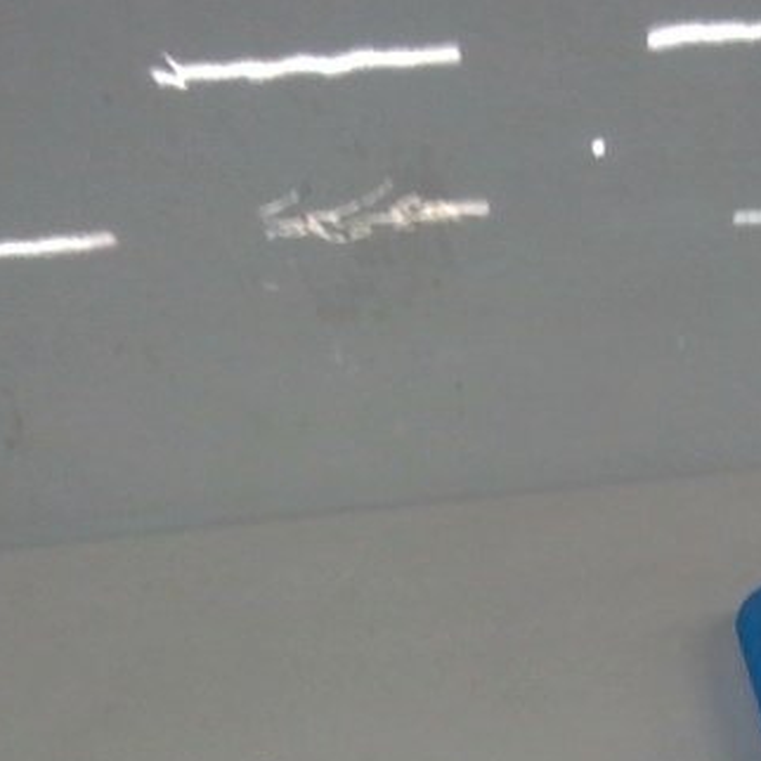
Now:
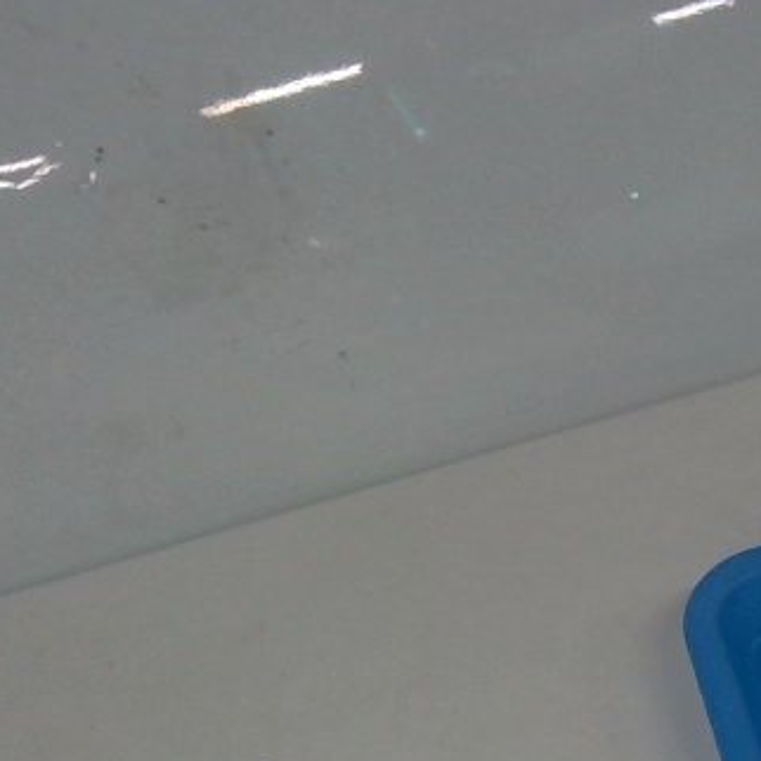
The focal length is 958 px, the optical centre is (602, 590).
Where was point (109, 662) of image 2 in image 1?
[211, 603]
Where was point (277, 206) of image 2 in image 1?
[437, 257]
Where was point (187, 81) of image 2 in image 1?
[391, 148]
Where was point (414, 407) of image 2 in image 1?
[507, 444]
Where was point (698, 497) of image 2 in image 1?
[743, 548]
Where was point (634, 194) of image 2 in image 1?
[723, 302]
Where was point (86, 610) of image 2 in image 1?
[191, 561]
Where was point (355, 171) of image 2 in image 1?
[506, 242]
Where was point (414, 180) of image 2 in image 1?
[551, 258]
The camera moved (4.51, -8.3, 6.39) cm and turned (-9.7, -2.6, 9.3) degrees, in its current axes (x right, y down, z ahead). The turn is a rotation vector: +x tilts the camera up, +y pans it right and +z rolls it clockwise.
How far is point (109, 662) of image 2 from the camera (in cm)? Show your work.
In image 1: (211, 603)
Lens distortion: small
Corrected for the turn = (211, 603) rotated by (9.7, 2.6, -9.3) degrees = (252, 501)
Shift in y = 501 - 662 = -161 px
Pixels from centre = 501 - 590 = -89 px
Depth = (focal length * move down - pixels from centre * move ahead) / shift = (958 * (-8.3) - (-89) * 6.39) / (-161) = (-7951.4 - (-568.71)) / (-161) = -7382.69 / (-161) = 45.9 cm
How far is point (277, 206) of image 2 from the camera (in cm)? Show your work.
In image 1: (437, 257)
Lens distortion: small
Corrected for the turn = (437, 257) rotated by (9.7, 2.6, -9.3) degrees = (402, 97)
Shift in x = 402 - 277 = 125 px
Pixels from centre = 402 - 602 = -200 px
Depth = (focal length * move right - pixels from centre * move ahead) / shift = (958 * 4.51 - (-200) * 6.39) / 125 = (4320.58 - (-1278)) / 125 = 5598.58 / 125 = 44.8 cm
